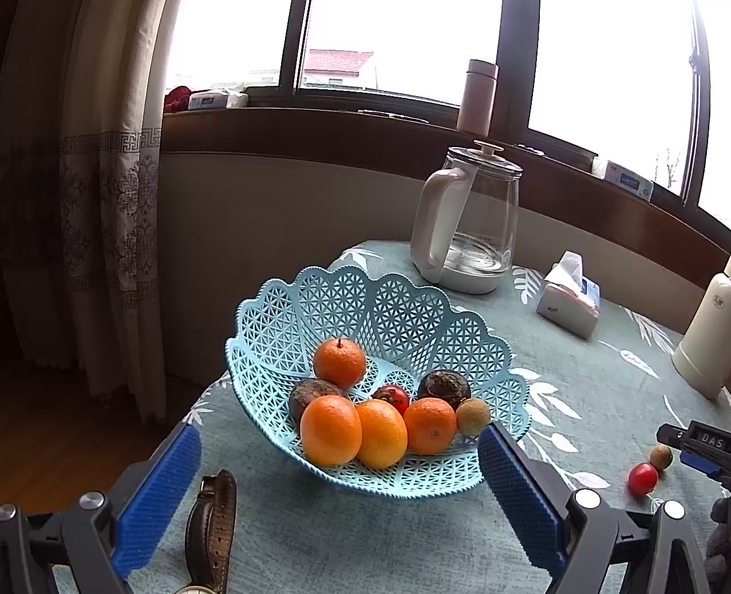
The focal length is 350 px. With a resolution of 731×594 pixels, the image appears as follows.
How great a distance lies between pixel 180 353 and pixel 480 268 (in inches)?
38.60

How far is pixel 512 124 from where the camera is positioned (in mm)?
703

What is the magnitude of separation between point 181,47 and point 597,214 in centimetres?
120.3

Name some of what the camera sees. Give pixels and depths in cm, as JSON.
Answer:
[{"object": "wristwatch", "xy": [202, 571], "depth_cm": 11.6}, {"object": "pale blue lattice basket", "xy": [454, 325], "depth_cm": 31.2}]

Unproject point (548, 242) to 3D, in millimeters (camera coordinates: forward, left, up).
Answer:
(651, -377, 117)

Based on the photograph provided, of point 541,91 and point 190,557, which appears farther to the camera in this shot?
point 541,91

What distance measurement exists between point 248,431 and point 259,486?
4.3 cm

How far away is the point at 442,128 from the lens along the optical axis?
622 millimetres

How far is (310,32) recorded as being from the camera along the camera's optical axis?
72.3 cm

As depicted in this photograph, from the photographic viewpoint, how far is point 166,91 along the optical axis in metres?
0.805

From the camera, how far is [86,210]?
2.351 ft

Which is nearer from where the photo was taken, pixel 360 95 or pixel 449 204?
pixel 449 204

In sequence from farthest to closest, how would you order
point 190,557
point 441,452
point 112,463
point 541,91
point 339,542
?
point 112,463
point 541,91
point 441,452
point 339,542
point 190,557

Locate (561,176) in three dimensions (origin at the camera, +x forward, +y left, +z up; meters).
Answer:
(0.594, -0.391, 0.245)

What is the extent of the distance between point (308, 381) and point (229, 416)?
0.062 m

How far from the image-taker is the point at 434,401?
0.744 ft

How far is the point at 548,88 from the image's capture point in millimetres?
659

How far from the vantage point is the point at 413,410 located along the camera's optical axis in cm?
22.5
